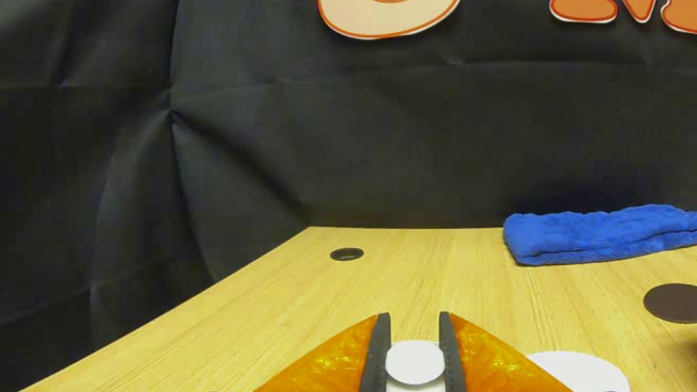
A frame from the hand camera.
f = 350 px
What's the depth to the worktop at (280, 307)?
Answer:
40.3 cm
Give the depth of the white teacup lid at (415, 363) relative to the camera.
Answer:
10.6 cm
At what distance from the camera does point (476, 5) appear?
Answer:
45.1 cm
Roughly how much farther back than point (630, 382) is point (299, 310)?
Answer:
23.6 cm
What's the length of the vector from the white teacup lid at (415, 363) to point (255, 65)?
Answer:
66.4 cm
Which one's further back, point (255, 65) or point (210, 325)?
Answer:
point (255, 65)
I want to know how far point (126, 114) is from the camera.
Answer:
54.2 cm
